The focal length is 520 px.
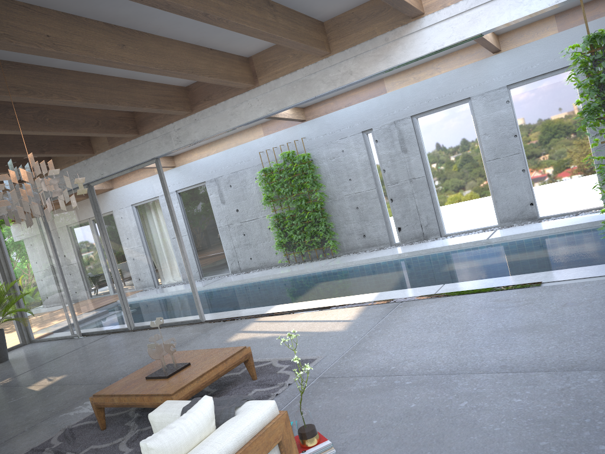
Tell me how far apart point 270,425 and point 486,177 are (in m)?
8.04

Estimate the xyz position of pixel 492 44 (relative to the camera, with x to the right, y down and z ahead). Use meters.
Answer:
(3.16, -3.04, 8.72)

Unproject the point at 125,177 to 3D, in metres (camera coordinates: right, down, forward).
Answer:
(-2.97, -0.83, 8.78)

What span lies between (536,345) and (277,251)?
857cm

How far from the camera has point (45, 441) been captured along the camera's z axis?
4.90 metres

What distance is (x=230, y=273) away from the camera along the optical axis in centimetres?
1358

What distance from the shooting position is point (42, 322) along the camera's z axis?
35.5ft

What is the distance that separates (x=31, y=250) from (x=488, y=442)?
9.98 meters

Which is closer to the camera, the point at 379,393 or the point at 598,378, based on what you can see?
the point at 598,378

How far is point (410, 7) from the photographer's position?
17.5ft

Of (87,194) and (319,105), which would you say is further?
(319,105)

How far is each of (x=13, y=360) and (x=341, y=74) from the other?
26.2ft

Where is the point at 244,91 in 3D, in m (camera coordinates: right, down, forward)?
(-0.78, -1.81, 7.01)

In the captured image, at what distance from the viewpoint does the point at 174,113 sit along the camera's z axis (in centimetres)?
736

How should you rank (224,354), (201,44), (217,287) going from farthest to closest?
(217,287), (201,44), (224,354)

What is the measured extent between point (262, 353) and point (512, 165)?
613 centimetres

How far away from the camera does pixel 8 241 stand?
10.9 m

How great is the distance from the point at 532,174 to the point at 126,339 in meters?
7.65

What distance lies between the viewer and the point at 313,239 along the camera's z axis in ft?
38.6

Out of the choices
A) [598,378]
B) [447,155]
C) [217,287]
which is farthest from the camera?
[217,287]

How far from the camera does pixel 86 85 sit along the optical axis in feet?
20.1

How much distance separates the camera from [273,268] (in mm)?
12489

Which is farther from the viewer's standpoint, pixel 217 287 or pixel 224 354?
pixel 217 287
